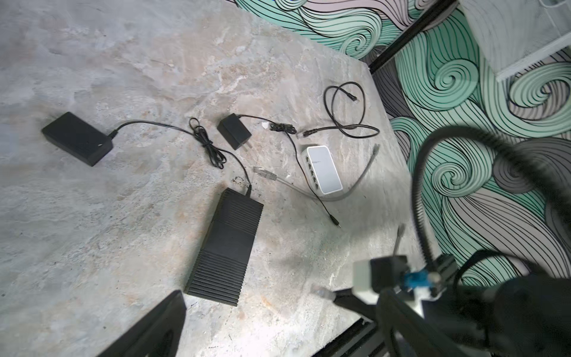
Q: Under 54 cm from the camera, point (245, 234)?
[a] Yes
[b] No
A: [a] Yes
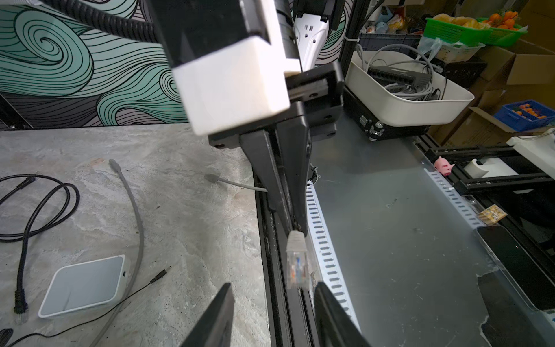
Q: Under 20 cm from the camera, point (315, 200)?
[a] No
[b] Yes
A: [a] No
